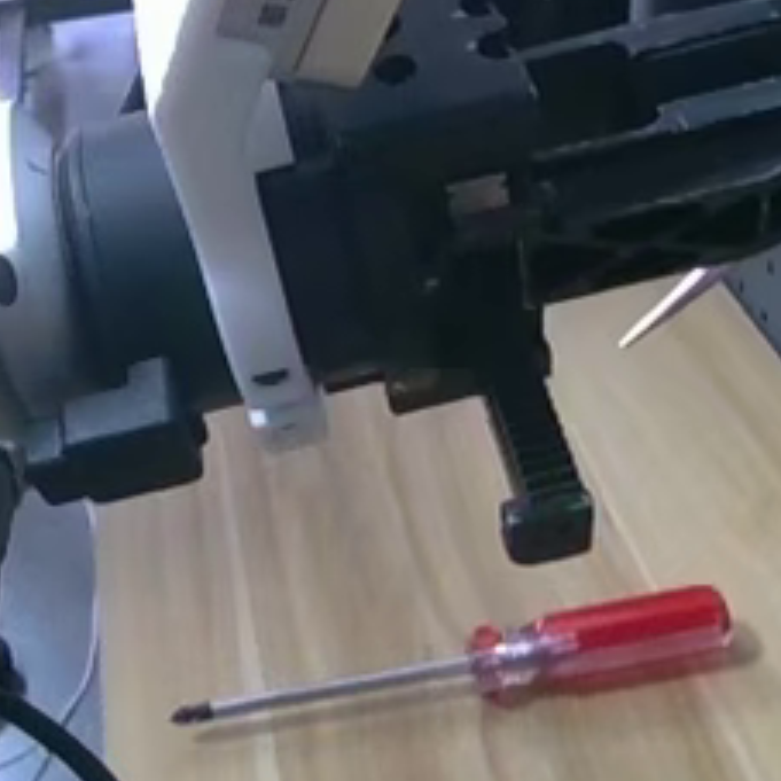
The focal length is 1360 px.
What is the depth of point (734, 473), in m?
0.53
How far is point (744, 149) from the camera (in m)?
0.21
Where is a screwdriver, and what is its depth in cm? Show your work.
Location: (607, 641)
Opposite edges: (202, 725), (732, 619)
Apparent size = sqrt((732 - 202)^2 + (725 - 619)^2) = 540 px
Actual size ≈ 17.6 cm
Distance = focal length * actual size / apparent size = 1360 * 17.6 / 540 = 44.3 cm
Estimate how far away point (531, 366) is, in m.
0.21
